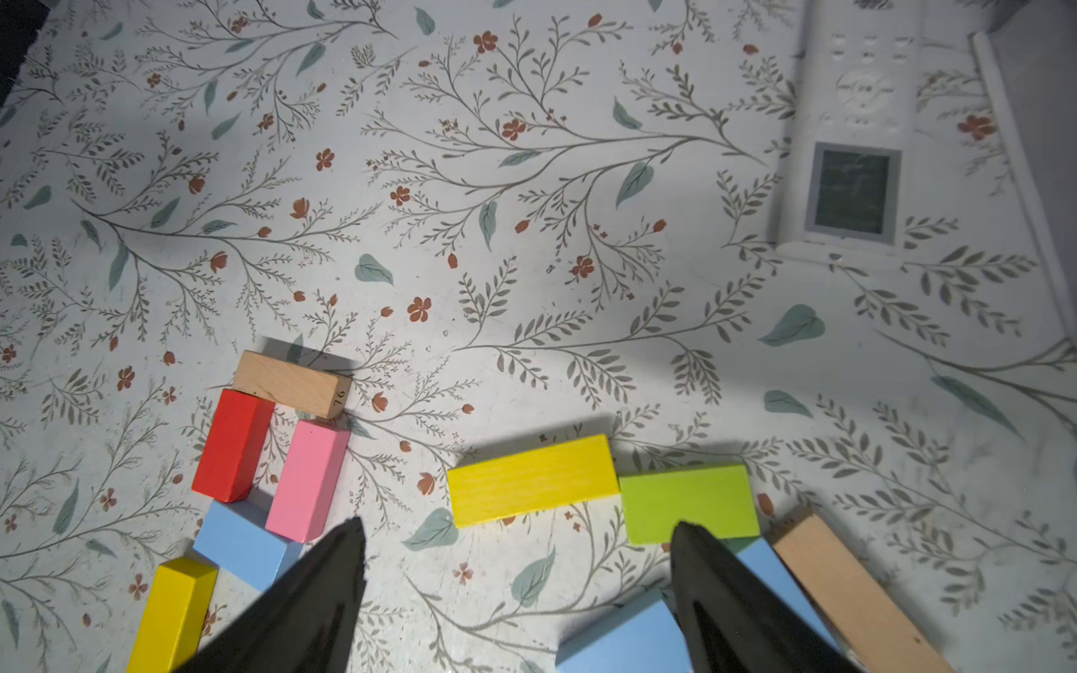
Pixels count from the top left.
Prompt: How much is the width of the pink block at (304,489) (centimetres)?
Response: 3.2 centimetres

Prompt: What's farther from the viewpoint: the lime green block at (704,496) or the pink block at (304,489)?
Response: the pink block

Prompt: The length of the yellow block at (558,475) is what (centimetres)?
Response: 8.8 centimetres

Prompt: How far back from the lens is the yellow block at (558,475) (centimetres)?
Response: 19.8 centimetres

